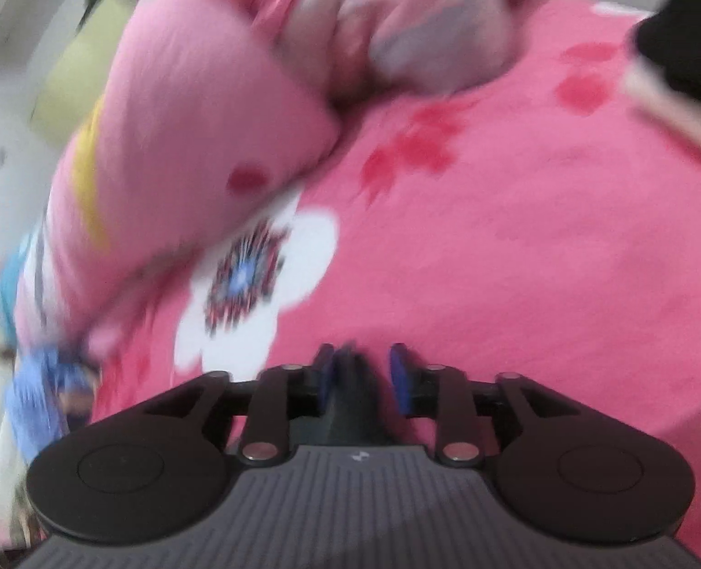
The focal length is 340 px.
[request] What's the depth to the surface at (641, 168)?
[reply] Its depth is about 12 centimeters.
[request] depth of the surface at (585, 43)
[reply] The surface at (585, 43) sits about 19 centimeters away.
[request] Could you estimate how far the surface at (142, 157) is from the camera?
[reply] Close to 27 centimeters.
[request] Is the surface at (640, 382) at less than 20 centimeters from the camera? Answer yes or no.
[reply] yes
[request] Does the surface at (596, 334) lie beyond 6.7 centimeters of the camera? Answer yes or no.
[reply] yes
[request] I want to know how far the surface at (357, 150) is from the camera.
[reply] 31 centimeters or so.
